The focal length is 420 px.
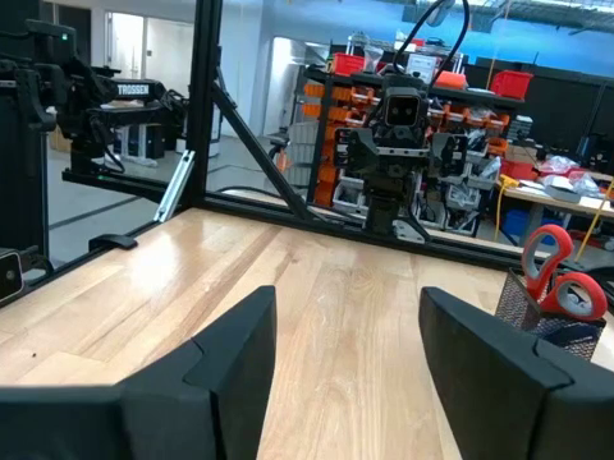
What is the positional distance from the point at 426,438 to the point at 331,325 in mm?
167

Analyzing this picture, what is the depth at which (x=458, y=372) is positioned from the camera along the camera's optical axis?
8.3cm

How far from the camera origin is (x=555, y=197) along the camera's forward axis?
2.19 m

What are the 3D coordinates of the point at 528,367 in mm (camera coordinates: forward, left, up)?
(63, -34, -21)

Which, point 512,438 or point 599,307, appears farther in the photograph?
point 599,307

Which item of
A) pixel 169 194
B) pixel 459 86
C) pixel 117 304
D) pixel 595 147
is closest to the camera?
pixel 117 304

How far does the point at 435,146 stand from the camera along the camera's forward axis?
0.55 meters

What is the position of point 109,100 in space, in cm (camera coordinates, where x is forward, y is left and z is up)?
(76.0, 36.6, 24.0)

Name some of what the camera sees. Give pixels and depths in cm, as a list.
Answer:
- scissors (559,288): 33.1 cm

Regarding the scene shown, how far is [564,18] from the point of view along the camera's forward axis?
4.23 m

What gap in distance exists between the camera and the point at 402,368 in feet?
1.34

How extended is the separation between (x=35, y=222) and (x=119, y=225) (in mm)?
920

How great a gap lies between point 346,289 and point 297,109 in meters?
2.40

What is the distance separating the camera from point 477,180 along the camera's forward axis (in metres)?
2.15

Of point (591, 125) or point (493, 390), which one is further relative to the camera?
point (591, 125)

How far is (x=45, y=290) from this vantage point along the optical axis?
437mm

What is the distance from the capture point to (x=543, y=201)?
2.16 m

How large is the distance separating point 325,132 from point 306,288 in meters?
2.14
